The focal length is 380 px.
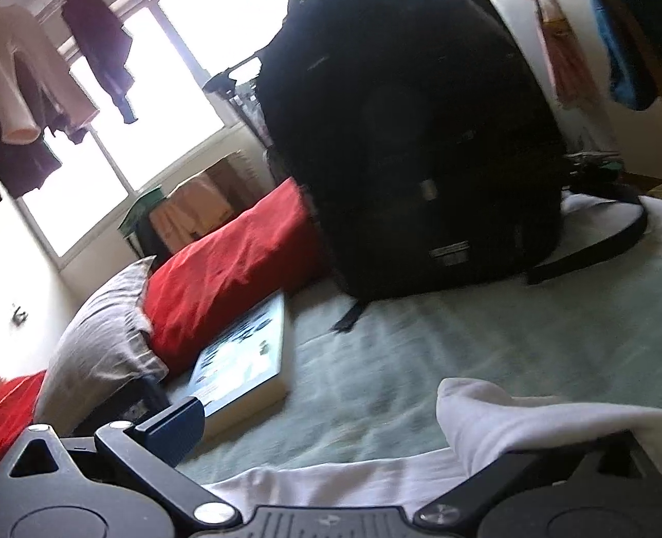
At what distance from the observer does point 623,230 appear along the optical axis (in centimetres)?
30.1

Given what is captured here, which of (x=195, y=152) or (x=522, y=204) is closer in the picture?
(x=522, y=204)

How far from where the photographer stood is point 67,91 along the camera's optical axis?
4.378ft

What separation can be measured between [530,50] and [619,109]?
563 millimetres

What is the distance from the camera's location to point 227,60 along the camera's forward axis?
6.999ft

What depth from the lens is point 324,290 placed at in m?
0.617

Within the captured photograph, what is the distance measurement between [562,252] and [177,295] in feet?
2.486

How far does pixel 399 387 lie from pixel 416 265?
165 mm

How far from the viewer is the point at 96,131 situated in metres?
2.068

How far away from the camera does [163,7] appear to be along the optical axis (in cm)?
193.4

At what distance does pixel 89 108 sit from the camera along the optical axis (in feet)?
4.607

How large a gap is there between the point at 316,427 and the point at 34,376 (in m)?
1.246

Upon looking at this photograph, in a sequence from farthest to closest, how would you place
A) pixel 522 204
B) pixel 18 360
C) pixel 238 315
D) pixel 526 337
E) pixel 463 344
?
pixel 18 360 → pixel 238 315 → pixel 522 204 → pixel 463 344 → pixel 526 337

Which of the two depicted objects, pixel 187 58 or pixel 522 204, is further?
pixel 187 58

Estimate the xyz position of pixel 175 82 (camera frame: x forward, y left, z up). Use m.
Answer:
(2.114, 0.981, 1.226)

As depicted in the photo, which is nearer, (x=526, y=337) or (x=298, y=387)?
(x=526, y=337)

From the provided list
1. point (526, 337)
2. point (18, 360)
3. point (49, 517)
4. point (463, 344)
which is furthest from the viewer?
point (18, 360)

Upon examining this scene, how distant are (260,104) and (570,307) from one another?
17.70 inches

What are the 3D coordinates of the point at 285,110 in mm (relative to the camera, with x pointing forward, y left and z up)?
(464, 58, 206)

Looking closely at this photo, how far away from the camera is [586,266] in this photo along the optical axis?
0.316 metres

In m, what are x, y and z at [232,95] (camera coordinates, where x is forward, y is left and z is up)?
(1.590, 0.442, 0.802)

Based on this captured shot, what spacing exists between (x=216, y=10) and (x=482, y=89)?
7.948 ft

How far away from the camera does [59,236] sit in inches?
87.75
